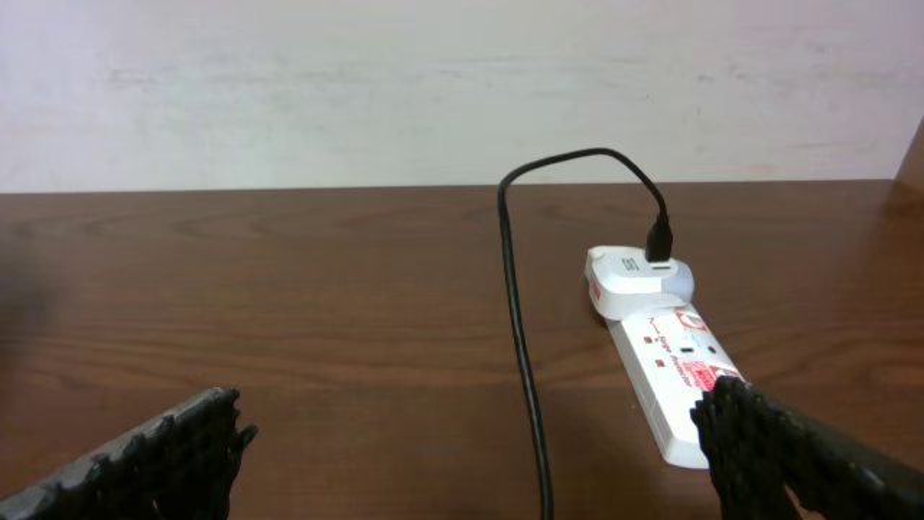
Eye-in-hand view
The lateral move that lines the hand up with the socket at 672,369 is 5 inches to the right.
Depth-wise, along the approach, the socket at 672,369 lies in front of the fingers by 7 inches.
